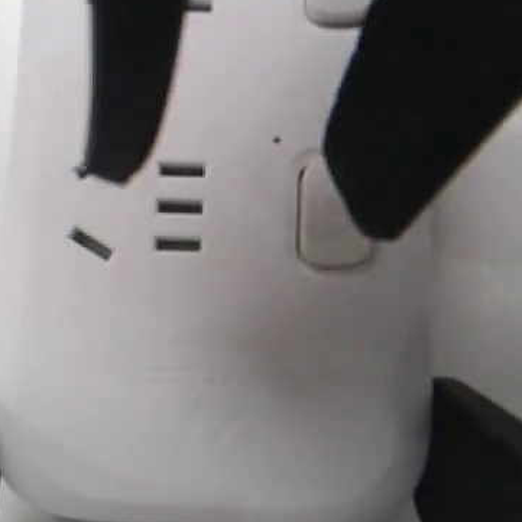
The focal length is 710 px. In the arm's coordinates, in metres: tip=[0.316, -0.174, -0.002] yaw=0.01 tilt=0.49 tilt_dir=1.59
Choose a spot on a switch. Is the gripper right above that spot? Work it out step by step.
Switch: pixel (328, 240)
Going straight down, the gripper lands at: (209, 462)
Offset right in the picture ~ 0.018 m
Offset up in the picture ~ 0.036 m
Picture right, in the arm's axes = (cos(yaw), sin(yaw)) = (cos(0.01), sin(0.01)) = (1.000, 0.010)
Picture up, in the arm's axes = (-sin(yaw), cos(yaw)) = (-0.010, 1.000)
Move = offset right * picture right + offset up * picture up = 0.018 * (1.000, 0.010) + 0.036 * (-0.010, 1.000) = (0.018, 0.036) m
Target = tip + move = (0.316, -0.174) + (0.018, 0.036) = (0.334, -0.138) m
Length of the move = sqrt(0.018**2 + 0.036**2) = 0.040 m
Lined up (within 0.02 m)? 0.040 >= 0.02, so no
